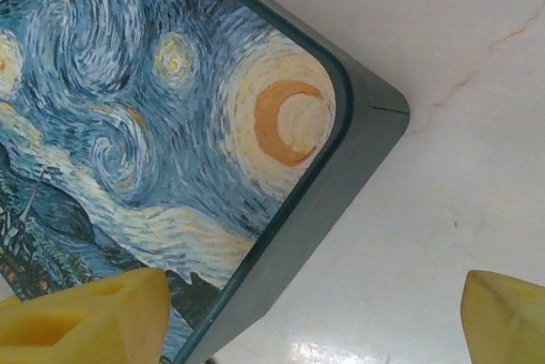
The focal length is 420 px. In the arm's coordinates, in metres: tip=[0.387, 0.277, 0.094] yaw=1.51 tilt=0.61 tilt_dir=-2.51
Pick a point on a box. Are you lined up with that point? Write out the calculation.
Box: pixel (152, 97)
Spot straight below the gripper: (394, 227)
Gap right in the image ≈ -0.049 m
Gap up in the image ≈ 0.044 m
Image right, in the arm's axes = (cos(yaw), sin(yaw)) = (cos(1.51), sin(1.51)) = (0.061, 0.998)
Image up, in the arm's axes = (-sin(yaw), cos(yaw)) = (-0.998, 0.061)
Move = gap right × image right + gap up × image up = -0.049 × (0.061, 0.998) + 0.044 × (-0.998, 0.061) = (-0.047, -0.046) m
Target = tip + move = (0.387, 0.277) + (-0.047, -0.046) = (0.340, 0.231) m
Distance to move = √((-0.047)² + (-0.046)²) = 0.066 m
Lined up (within 0.02 m)? 0.066 ≥ 0.02, so no
